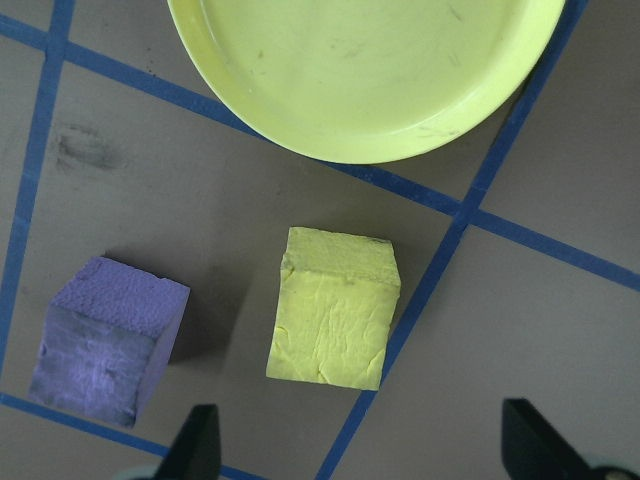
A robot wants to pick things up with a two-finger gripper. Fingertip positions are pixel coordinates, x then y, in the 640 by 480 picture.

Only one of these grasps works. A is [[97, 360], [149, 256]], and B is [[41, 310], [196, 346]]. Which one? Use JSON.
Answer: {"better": "B", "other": "finger_hits_object"}

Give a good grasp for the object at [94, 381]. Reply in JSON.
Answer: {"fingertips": [[42, 311], [194, 352]]}

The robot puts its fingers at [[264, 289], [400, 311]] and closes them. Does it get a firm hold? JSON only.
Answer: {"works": true}

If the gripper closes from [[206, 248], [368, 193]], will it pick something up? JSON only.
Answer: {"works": false, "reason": "slips"}

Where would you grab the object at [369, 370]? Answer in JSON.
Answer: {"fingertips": [[261, 292], [403, 312]]}

